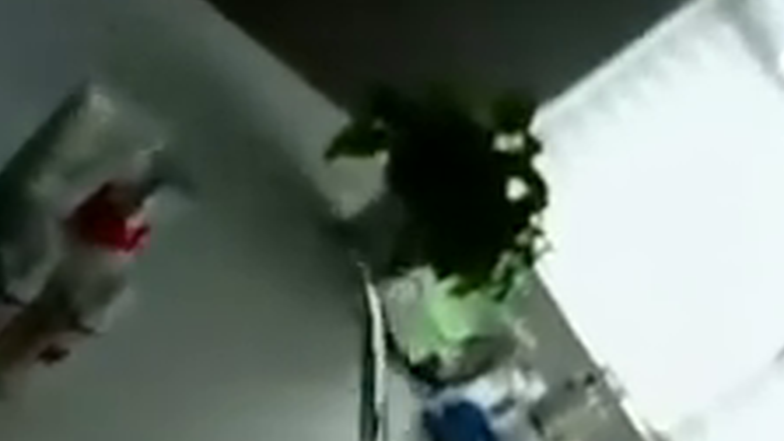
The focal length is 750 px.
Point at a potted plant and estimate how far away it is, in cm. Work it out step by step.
Position in the image: (460, 211)
Opposite edges: (433, 272), (443, 91)
Apparent span = sqrt((443 - 433)^2 + (272 - 91)^2) = 181 px
Physical span: about 28.8 cm
Depth = focal length * physical span / apparent span = 750 * 28.8 / 181 = 119.3 cm
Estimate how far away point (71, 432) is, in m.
0.40
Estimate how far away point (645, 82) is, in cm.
256.0
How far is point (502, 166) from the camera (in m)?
1.16
